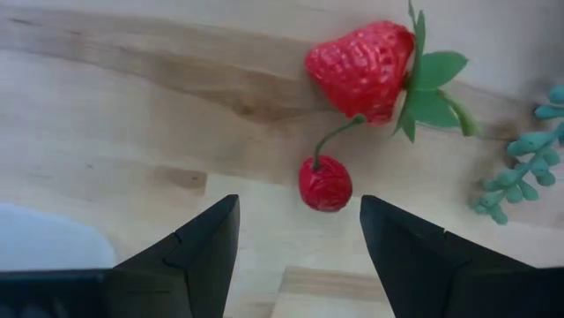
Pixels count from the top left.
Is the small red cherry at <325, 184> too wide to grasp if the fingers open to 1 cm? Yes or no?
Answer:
Yes.
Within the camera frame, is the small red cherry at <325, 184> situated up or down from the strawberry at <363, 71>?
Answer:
down
